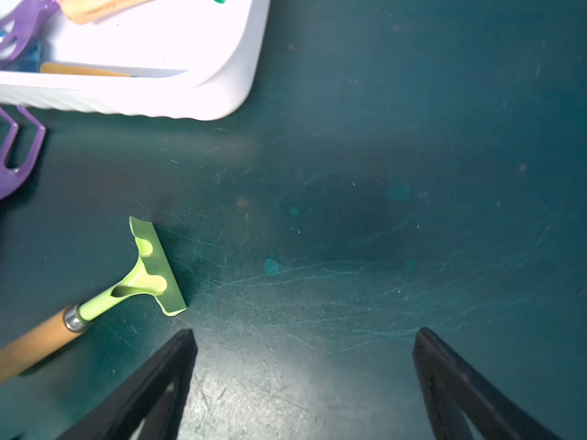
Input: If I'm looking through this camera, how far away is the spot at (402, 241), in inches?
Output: 7.7 inches
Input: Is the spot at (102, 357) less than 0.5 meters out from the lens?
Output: yep
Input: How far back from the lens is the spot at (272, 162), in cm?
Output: 21.7 centimeters
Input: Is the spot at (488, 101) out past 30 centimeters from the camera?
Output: nope
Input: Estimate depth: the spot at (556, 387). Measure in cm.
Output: 17.0 centimeters
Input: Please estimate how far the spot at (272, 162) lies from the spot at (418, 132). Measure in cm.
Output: 12.8 centimeters
